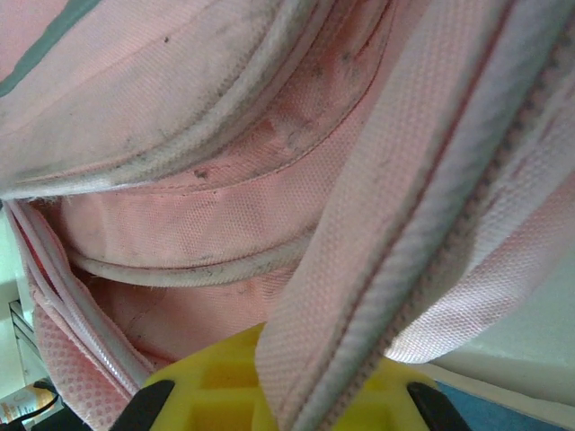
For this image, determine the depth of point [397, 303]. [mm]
Close to 58mm.
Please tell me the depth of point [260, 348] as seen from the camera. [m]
Maybe 0.068m.
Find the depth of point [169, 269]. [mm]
Around 140mm.
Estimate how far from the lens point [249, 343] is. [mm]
79mm or so.
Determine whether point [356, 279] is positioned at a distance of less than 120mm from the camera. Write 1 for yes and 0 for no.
1
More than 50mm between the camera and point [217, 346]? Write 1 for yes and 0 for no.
1
